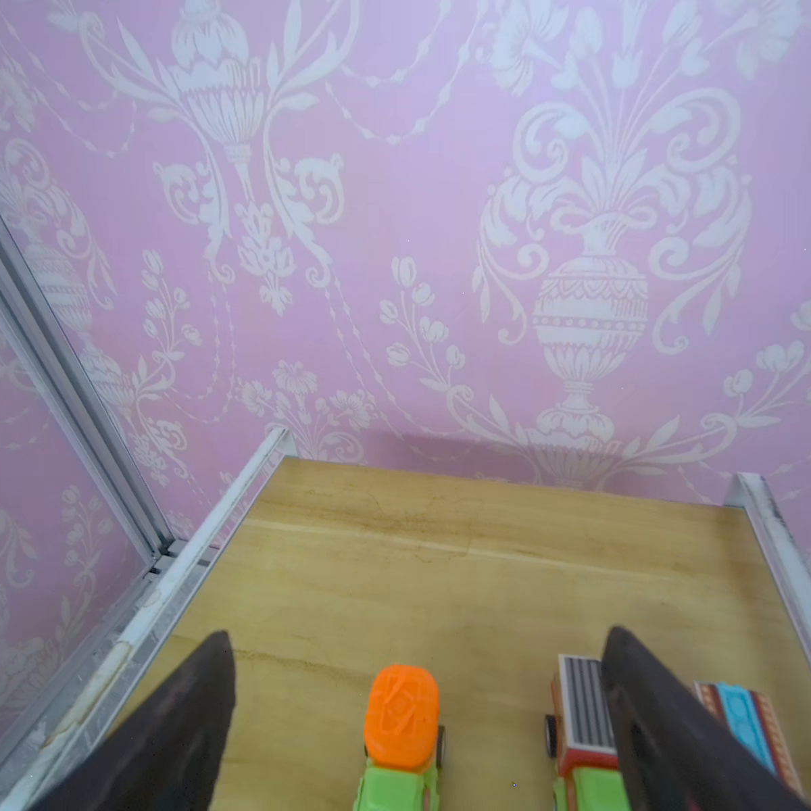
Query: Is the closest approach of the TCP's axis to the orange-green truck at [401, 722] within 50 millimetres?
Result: no
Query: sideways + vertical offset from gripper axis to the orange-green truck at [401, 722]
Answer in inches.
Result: left: 0.2, then down: 3.0
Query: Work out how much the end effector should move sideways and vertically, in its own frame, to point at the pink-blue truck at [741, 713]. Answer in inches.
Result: right: 4.3, then down: 2.7
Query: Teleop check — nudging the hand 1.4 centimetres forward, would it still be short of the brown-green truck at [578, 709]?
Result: yes
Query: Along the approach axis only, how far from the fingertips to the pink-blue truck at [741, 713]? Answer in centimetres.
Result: 3.1
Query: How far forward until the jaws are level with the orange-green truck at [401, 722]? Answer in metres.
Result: 0.032
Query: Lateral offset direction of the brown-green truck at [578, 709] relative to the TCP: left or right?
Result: right
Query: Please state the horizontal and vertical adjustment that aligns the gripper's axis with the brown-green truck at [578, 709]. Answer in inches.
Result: right: 2.2, then down: 2.7
